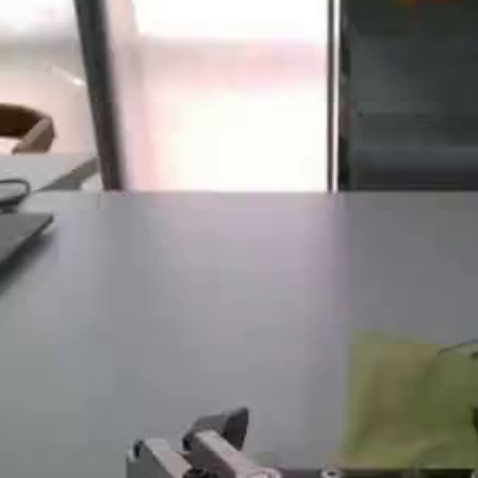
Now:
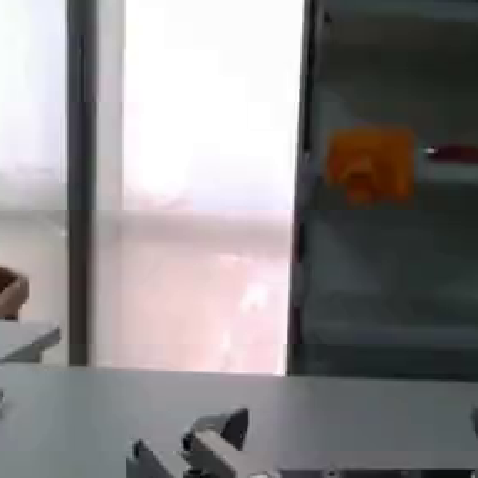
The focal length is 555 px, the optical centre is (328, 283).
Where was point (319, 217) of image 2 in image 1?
[358, 33]
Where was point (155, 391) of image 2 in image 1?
[209, 211]
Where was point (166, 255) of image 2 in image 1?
[192, 84]
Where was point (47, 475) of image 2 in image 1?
[115, 292]
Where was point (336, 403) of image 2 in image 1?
[406, 216]
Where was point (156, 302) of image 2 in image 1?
[187, 136]
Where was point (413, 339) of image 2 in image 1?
[465, 160]
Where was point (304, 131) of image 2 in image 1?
out of view
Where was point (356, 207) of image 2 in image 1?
[398, 13]
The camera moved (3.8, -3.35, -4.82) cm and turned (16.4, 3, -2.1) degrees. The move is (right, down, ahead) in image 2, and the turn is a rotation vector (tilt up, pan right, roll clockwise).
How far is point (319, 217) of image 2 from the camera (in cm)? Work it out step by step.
In image 1: (358, 33)
Lens distortion: small
With the camera's turn undone = (358, 33) rotated by (-16.4, -3, 2.1) degrees = (333, 207)
Parallax in x = 333 - 319 = 14 px
Pixels from centre = 333 - 328 = 5 px
Depth = (focal length * move right - pixels from centre * move ahead) / parallax = (555 * 3.8 - 5 * (-4.82)) / 14 = (2109 - (-24.1)) / 14 = 2133.1 / 14 = 152.4 cm
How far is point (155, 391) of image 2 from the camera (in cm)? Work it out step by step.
In image 1: (209, 211)
Lens distortion: small
With the camera's turn undone = (209, 211) rotated by (-16.4, -3, 2.1) degrees = (177, 366)
Parallax in y = 366 - 391 = -25 px
Pixels from centre = 366 - 283 = 83 px
Depth = (focal length * move down - pixels from centre * move ahead) / parallax = (555 * (-3.35) - 83 * (-4.82)) / (-25) = (-1859.25 - (-400.06)) / (-25) = -1459.19 / (-25) = 58.4 cm
